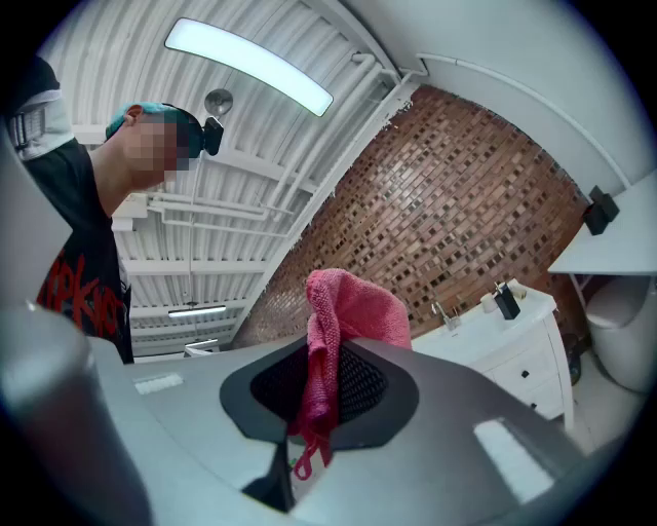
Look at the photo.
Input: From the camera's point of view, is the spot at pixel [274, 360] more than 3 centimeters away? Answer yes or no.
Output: yes
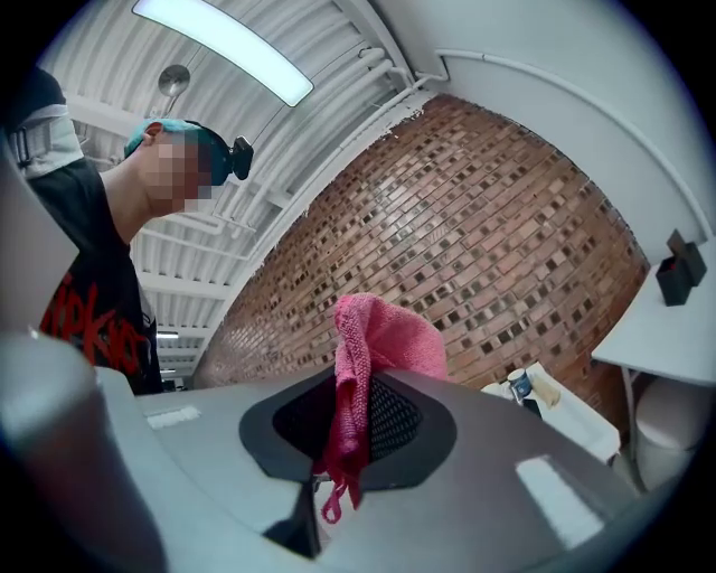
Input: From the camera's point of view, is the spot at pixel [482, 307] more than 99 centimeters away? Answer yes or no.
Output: no
